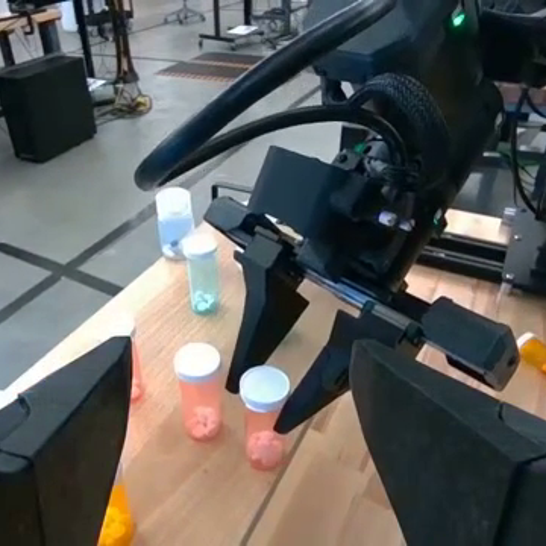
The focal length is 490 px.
<question>is the green bottle at (202, 273) left of the jaws</question>
<answer>yes</answer>
<question>How far does the hand have to reach forward to get level with the green bottle at (202, 273)? (Unit: inches)</question>
<answer>about 10.5 inches</answer>
